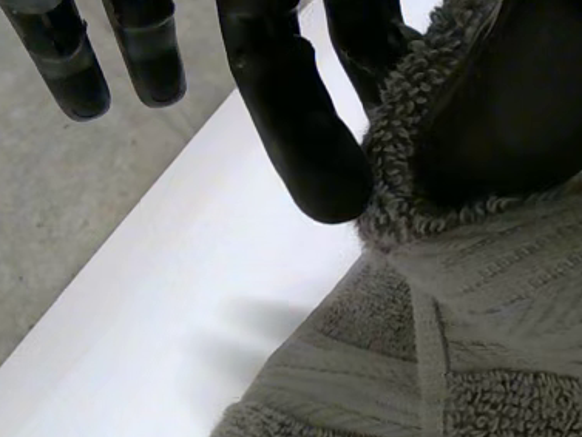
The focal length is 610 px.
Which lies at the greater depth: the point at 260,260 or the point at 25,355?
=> the point at 25,355
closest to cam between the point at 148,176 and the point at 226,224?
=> the point at 226,224
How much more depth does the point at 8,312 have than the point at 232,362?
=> about 0.226 m
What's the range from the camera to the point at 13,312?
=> about 0.520 m
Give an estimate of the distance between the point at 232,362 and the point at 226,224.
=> about 0.133 m
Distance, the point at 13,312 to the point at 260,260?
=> about 0.284 m
